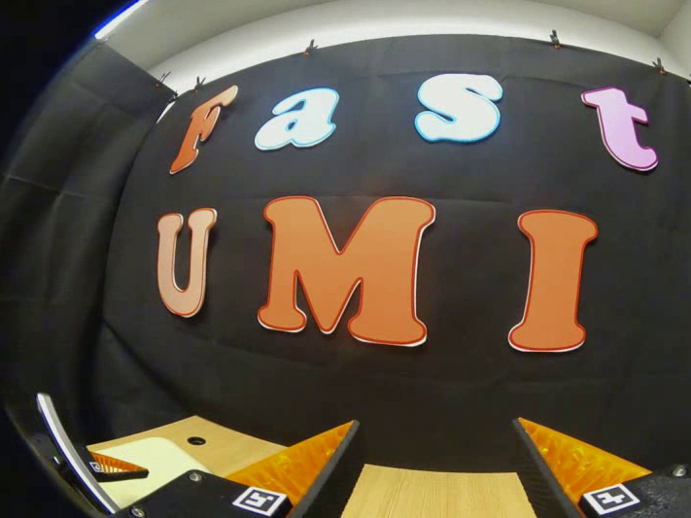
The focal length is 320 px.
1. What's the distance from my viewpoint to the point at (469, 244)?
52.5 centimetres
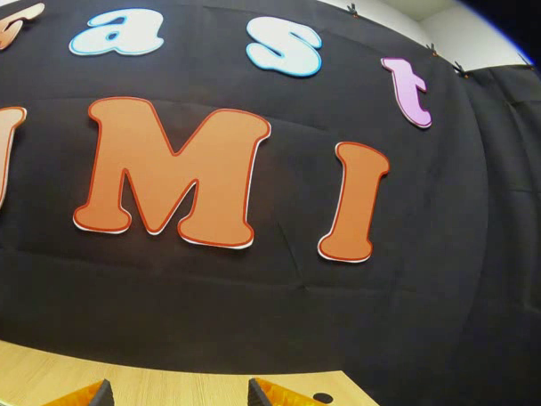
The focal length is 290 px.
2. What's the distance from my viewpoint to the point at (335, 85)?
63.3 centimetres
